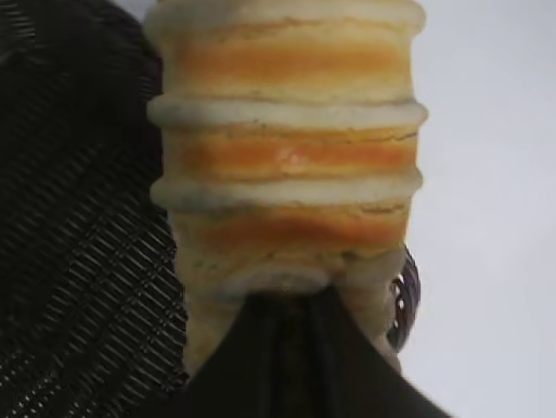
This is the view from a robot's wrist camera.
[request] What is the true 3D distance from the point at (115, 363) to the point at (60, 38)?
A: 12 centimeters B: 8 centimeters C: 17 centimeters
[reply] C: 17 centimeters
[request] What is the distance between the camera and the point at (179, 129)?
A: 10 centimeters B: 19 centimeters
[reply] A: 10 centimeters
[request] Is the point at (115, 363) or the point at (485, 12) the nearer one?
A: the point at (115, 363) B: the point at (485, 12)
[reply] A: the point at (115, 363)
[request] Depth of the point at (60, 38) from the viewer?
A: 16 centimeters B: 29 centimeters
[reply] B: 29 centimeters
[request] Please compare the point at (518, 23) and the point at (94, 192) and say which is nearer to the camera.
A: the point at (94, 192) B: the point at (518, 23)
[reply] A: the point at (94, 192)
[request] How far off is the point at (500, 104) from whoever took this picture?
A: 19 centimeters B: 71 centimeters C: 137 centimeters D: 37 centimeters
[reply] D: 37 centimeters
